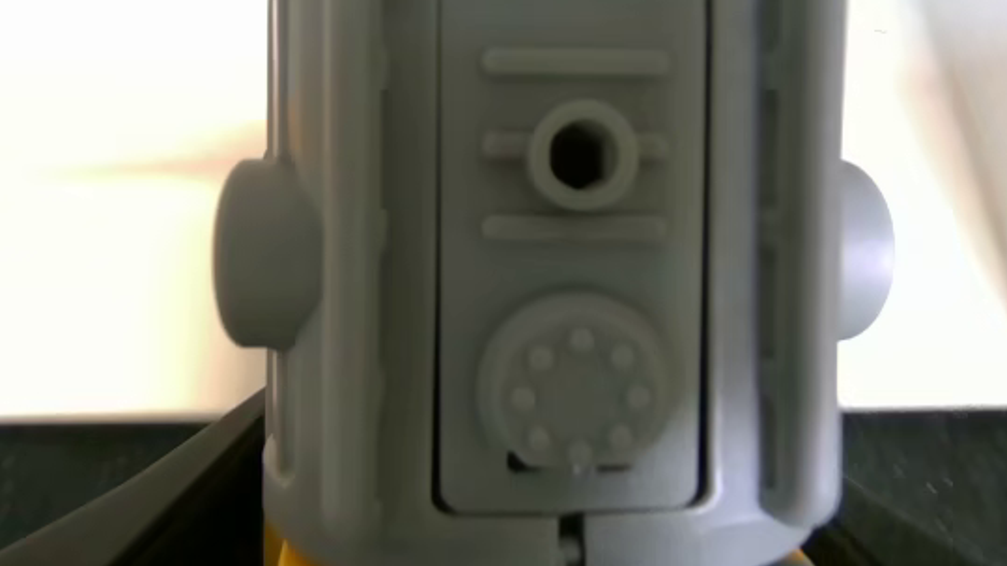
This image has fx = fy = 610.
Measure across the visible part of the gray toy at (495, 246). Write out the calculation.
True size ~ 7.2 cm
Opposite edges: (215, 246), (892, 246)
Size in pixels = 892 - 215 = 677 px
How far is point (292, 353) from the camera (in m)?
0.064
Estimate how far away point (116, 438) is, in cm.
13.7
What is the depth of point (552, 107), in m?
0.058
